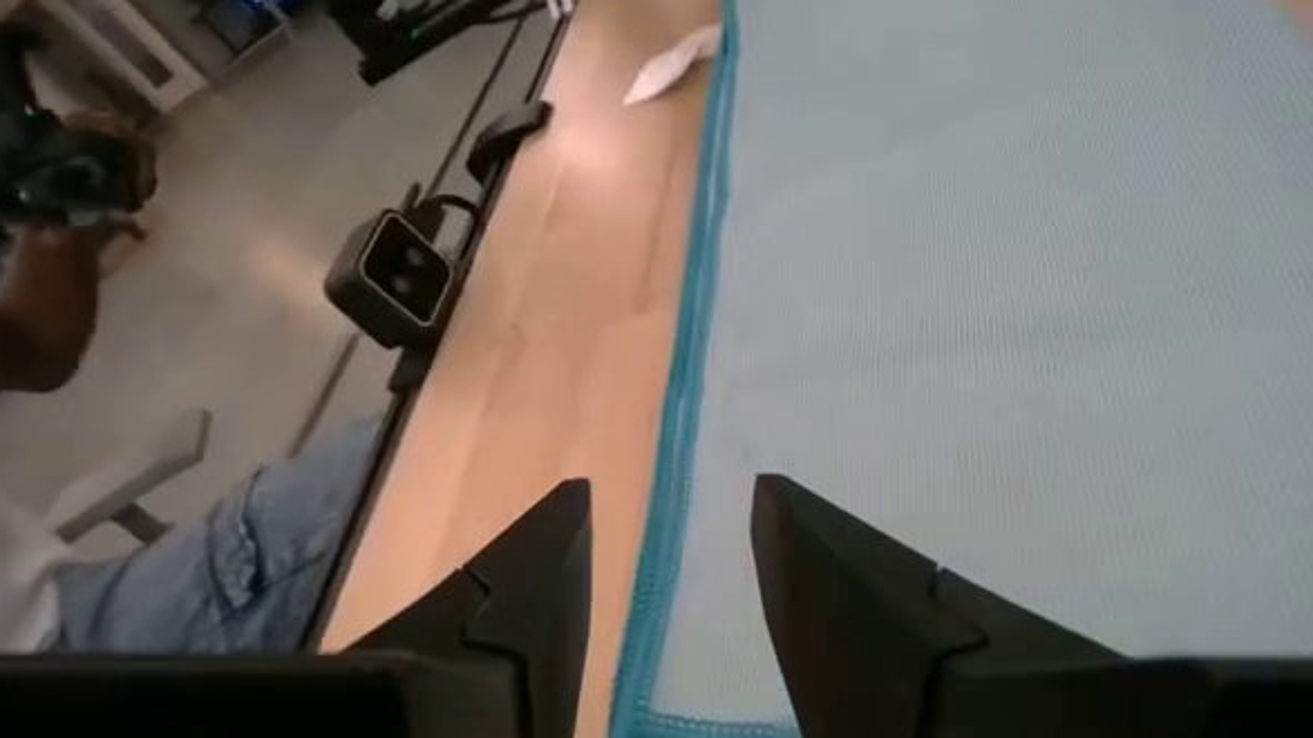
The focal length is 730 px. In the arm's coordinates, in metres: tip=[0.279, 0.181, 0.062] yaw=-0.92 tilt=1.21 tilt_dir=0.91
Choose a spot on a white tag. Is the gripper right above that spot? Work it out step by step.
White tag: pixel (665, 72)
Going straight down, the gripper lands at: (843, 672)
Gap right in the image ≈ -0.018 m
Gap up in the image ≈ 0.317 m
Image right, in the arm's axes = (cos(yaw), sin(yaw)) = (cos(-0.92), sin(-0.92)) = (0.606, -0.796)
Image up, in the arm's axes = (-sin(yaw), cos(yaw)) = (0.796, 0.606)
Move = gap right × image right + gap up × image up = -0.018 × (0.606, -0.796) + 0.317 × (0.796, 0.606) = (0.241, 0.206) m
Target = tip + move = (0.279, 0.181) + (0.241, 0.206) = (0.520, 0.387) m
Distance to move = √(0.241² + 0.206²) = 0.317 m
Lined up (within 0.02 m)? 0.317 ≥ 0.02, so no
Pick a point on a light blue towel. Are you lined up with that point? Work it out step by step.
Light blue towel: pixel (996, 332)
Going straight down, the gripper lands at: (843, 672)
Gap right in the image ≈ 0.058 m
Gap up in the image ≈ 0.074 m
Image right, in the arm's axes = (cos(yaw), sin(yaw)) = (cos(-0.92), sin(-0.92)) = (0.606, -0.796)
Image up, in the arm's axes = (-sin(yaw), cos(yaw)) = (0.796, 0.606)
Move = gap right × image right + gap up × image up = 0.058 × (0.606, -0.796) + 0.074 × (0.796, 0.606) = (0.094, -0.001) m
Target = tip + move = (0.279, 0.181) + (0.094, -0.001) = (0.373, 0.180) m
Distance to move = √(0.094² + (-0.001)²) = 0.094 m
Lined up (within 0.02 m)? 0.094 ≥ 0.02, so no
